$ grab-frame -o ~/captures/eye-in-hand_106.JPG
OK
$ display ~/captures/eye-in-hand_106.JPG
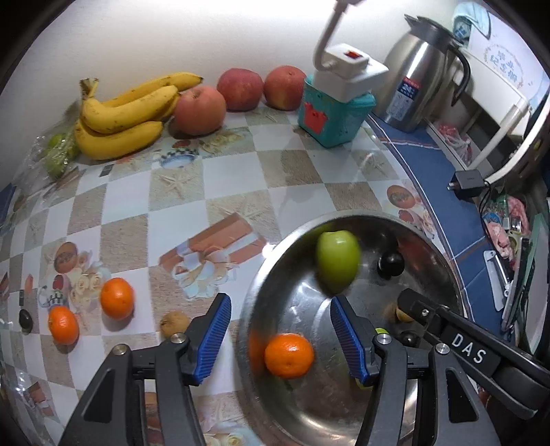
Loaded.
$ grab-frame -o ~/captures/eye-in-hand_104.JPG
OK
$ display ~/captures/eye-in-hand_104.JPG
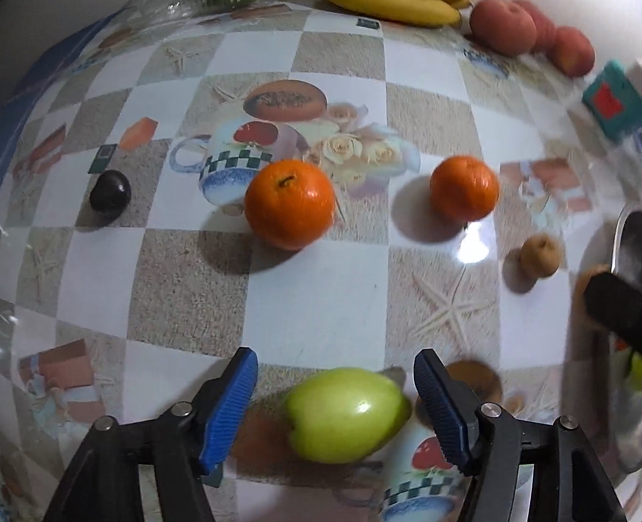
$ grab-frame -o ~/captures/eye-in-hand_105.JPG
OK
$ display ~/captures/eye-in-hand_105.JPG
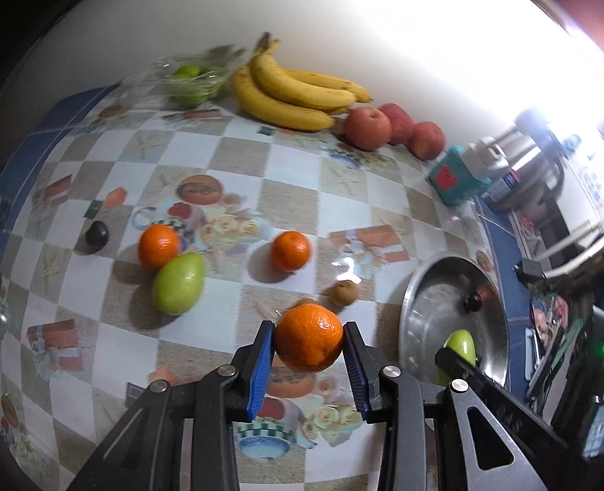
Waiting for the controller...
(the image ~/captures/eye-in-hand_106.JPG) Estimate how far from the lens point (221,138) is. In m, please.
0.249 m.
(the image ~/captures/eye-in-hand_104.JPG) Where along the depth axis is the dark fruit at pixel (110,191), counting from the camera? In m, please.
0.126 m.
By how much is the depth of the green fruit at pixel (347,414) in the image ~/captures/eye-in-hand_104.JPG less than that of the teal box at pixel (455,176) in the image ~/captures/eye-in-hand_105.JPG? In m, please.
0.207 m.
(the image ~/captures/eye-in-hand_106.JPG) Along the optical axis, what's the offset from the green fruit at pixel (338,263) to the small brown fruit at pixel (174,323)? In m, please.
-0.030 m.
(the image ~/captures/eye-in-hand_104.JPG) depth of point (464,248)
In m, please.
0.142 m.
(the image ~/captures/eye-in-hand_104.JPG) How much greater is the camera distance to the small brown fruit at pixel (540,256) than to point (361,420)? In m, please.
0.029 m.
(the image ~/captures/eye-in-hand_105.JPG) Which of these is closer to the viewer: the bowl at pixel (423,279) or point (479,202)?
The bowl at pixel (423,279).
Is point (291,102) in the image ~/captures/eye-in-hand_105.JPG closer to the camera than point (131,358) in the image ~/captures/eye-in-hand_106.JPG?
No.
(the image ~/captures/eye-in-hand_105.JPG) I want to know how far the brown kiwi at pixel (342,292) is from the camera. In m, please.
0.200 m.
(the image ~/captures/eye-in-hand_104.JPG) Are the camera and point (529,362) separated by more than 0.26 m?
No.
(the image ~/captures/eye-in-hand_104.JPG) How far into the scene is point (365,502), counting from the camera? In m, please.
0.105 m.
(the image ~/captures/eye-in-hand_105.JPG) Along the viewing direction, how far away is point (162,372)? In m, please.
0.149 m.
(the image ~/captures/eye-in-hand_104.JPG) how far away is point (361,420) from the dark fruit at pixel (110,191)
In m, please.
0.167 m.
